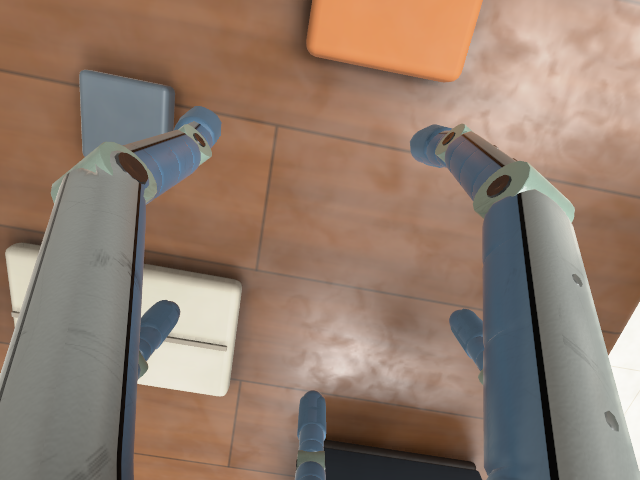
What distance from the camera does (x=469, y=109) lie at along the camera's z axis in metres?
0.31

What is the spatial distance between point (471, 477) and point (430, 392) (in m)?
0.12

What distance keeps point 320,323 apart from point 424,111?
228mm

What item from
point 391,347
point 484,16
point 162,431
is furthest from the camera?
point 162,431

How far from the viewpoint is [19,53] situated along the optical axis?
0.30 metres

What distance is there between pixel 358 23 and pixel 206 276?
25.2cm

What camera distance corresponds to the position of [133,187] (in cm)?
7.0

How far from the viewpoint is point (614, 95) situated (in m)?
0.30

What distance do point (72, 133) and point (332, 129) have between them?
226 mm

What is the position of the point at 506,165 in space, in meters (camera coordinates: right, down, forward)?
(0.040, -0.016, 0.079)

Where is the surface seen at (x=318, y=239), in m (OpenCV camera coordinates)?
(-0.001, 0.000, 0.351)

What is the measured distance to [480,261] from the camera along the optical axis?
0.36 meters

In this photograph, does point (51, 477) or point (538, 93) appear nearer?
point (51, 477)

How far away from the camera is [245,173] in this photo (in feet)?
1.08

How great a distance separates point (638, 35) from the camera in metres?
0.29

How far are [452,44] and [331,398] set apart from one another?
1.209 feet

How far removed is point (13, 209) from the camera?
1.126ft

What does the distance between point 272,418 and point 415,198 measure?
0.30 m

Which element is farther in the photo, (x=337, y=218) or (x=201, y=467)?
(x=201, y=467)

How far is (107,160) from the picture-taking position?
0.07m

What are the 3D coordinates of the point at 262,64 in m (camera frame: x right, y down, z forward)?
(-0.047, -0.142, 0.297)

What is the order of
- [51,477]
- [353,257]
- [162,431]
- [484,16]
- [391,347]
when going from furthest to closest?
[162,431], [391,347], [353,257], [484,16], [51,477]

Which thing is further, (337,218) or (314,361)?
(314,361)
